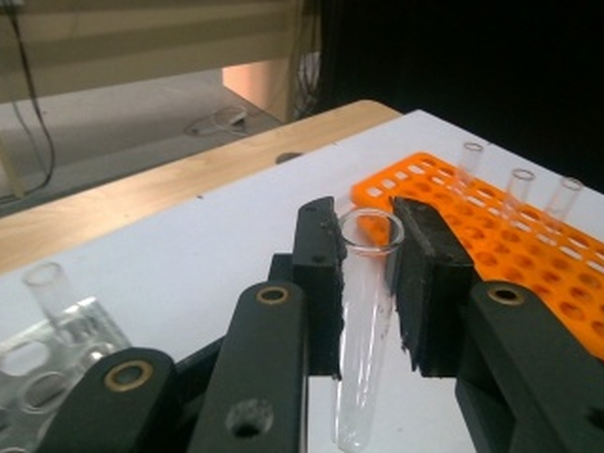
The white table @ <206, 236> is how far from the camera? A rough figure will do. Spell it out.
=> Three hundred eighty millimetres.
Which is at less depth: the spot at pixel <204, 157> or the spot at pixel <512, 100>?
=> The spot at pixel <204, 157>.
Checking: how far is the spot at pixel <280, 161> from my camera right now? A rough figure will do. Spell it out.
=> Five hundred twenty-nine millimetres.
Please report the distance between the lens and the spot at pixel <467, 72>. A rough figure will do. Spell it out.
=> One thousand one hundred ninety-two millimetres.
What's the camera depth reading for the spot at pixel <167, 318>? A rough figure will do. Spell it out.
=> Three hundred nine millimetres.
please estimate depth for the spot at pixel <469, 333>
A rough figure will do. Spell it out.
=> Seventy-three millimetres.
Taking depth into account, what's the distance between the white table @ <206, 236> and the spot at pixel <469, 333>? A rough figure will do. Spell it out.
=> Three hundred twenty-nine millimetres.
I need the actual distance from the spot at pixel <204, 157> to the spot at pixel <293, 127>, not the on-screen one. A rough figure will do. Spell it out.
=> One hundred fifty millimetres.
